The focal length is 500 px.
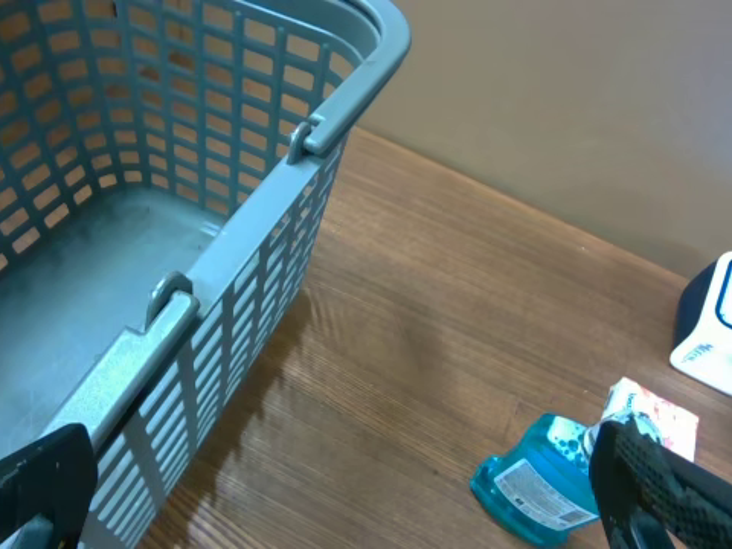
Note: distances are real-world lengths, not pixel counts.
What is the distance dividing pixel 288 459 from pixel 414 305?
203mm

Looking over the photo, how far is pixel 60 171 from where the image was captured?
432 mm

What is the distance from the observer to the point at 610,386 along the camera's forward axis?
50.6 centimetres

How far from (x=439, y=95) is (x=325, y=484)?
474 mm

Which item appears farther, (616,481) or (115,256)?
(115,256)

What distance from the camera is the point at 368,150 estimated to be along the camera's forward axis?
2.194ft

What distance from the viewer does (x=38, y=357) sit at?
0.39 m

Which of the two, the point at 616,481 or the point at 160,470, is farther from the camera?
the point at 160,470

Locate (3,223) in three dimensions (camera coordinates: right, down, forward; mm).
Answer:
(-326, -46, 429)

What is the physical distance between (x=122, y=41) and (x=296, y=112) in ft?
0.51

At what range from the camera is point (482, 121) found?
0.63 meters

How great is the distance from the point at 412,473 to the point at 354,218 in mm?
293

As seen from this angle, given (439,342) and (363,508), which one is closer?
(363,508)

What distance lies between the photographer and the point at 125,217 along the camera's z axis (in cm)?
49.1

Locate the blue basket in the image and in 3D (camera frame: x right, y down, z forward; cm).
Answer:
(313,138), at (-2.3, -5.9, 21.3)

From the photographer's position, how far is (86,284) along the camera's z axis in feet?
1.44

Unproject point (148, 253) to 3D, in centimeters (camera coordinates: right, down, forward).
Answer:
(-21.2, -2.0, 47.4)

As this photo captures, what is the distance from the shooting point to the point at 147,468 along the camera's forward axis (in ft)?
0.79
